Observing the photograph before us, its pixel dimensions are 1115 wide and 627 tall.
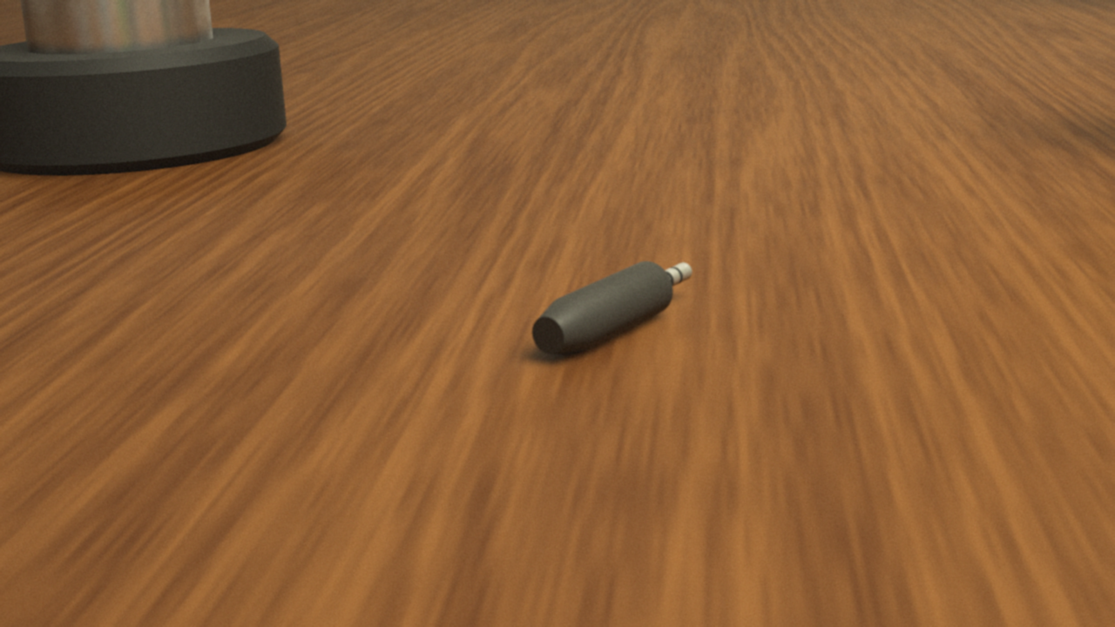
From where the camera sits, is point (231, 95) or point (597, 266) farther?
point (231, 95)

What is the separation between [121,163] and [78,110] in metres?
0.020

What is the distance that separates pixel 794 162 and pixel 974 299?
147 millimetres

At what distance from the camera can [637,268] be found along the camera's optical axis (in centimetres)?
28.6

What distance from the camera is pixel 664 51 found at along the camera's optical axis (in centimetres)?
70.6

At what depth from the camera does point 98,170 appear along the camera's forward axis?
46.7 cm

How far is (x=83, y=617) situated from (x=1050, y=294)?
0.191 metres

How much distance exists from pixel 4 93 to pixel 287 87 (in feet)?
0.636

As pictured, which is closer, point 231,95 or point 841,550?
point 841,550

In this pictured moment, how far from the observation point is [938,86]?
1.836 feet

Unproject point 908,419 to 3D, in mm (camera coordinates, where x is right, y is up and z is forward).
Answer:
(53, -16, 232)

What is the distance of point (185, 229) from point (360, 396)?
15.0 cm

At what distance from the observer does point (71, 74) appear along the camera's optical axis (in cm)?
45.7

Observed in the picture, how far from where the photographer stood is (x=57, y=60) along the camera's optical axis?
1.515 feet

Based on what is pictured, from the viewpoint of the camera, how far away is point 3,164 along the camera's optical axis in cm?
47.5

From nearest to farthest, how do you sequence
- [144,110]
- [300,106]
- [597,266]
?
[597,266]
[144,110]
[300,106]

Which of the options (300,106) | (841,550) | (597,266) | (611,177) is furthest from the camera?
(300,106)

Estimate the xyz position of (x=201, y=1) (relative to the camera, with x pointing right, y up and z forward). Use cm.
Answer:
(-11.6, 10.1, 49.7)

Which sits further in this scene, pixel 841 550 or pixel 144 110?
pixel 144 110

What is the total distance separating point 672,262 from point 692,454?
0.370 ft

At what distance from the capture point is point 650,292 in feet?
0.928

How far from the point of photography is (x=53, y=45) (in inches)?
18.86

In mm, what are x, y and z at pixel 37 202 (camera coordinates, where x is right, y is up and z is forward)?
(-147, 31, 431)
